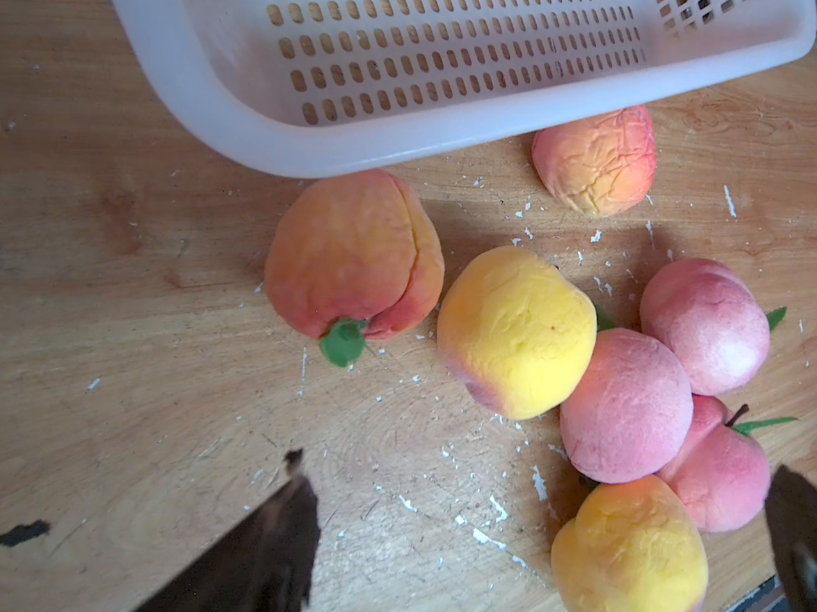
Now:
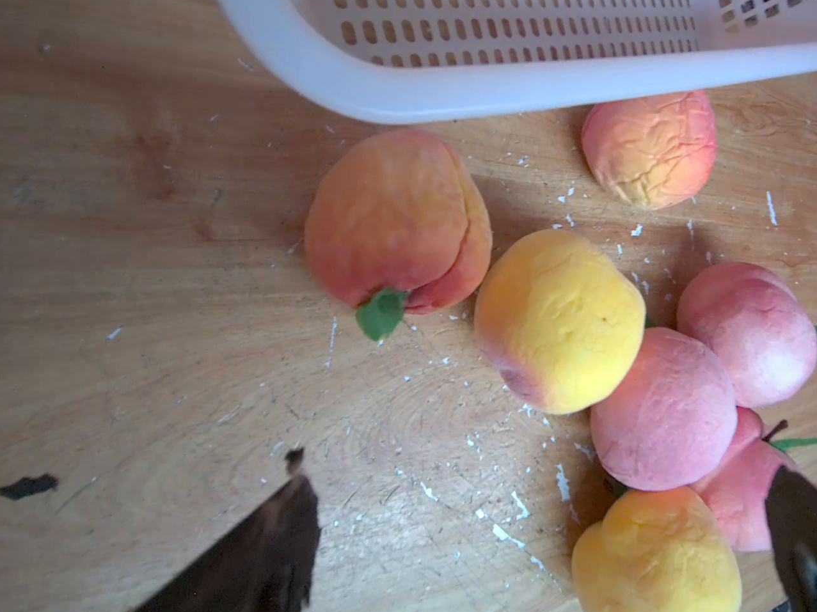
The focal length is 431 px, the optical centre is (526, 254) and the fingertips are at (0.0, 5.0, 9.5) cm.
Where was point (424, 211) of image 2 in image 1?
[371, 245]
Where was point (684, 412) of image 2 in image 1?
[639, 406]
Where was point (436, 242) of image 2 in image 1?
[385, 273]
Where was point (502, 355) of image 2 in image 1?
[462, 370]
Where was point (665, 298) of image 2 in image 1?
[629, 298]
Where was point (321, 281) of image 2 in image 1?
[284, 317]
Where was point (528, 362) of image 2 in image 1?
[484, 374]
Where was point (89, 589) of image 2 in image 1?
out of view
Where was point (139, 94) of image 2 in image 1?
[102, 159]
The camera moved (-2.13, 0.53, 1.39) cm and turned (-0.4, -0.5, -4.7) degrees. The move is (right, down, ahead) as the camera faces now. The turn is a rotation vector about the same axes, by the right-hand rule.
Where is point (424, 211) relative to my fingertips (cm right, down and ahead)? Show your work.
Match in image 1: (371, 245)
Lens distortion: small
Without the rotation = (371, 245) rotated by (0.4, 0.5, 4.7) degrees = (377, 230)
Parallax in x = 377 − 424 = -47 px
Pixels from centre = 377 − 526 = -149 px
Depth = (focal length × move right − pixels from centre × move ahead) ÷ parallax = (431 × (-2.13) − (-149) × 1.39) ÷ (-47) = (-918.03 − (-207.11)) ÷ (-47) = -710.92 ÷ (-47) = 15.1 cm
Right of the camera = (x − centre x) × depth ÷ focal length = (424 − 526) × 15.1 ÷ 431 = -3.6 cm
Down from the camera = (y − centre y) × depth ÷ focal length = (211 − 254) × 15.1 ÷ 431 = -1.5 cm
From the fingertips = (right, down, depth) − fingertips = (-3.6, -1.5, 15.1) − (0.0, 5.0, 9.5) = (-3.6, -6.5, 5.6) cm
Between the fingers? no
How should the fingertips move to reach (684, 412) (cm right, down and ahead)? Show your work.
Match in image 1: (639, 406)
Lens distortion: small
Without the rotation = (639, 406) rotated by (0.4, 0.5, 4.7) degrees = (630, 412)
Parallax in x = 630 − 684 = -54 px
Pixels from centre = 630 − 526 = 104 px
Depth = (focal length × move right − pixels from centre × move ahead) ÷ parallax = (431 × (-2.13) − 104 × 1.39) ÷ (-54) = (-918.03 − 144.56) ÷ (-54) = -1062.59 ÷ (-54) = 19.7 cm
Right of the camera ≈ 7.2 cm
Down from the camera ≈ 6.7 cm
From the fingertips = (right, down, depth) − fingertips = (7.2, 6.7, 19.7) − (0.0, 5.0, 9.5) = (7.2, 1.7, 10.2) cm
Between the fingers? no
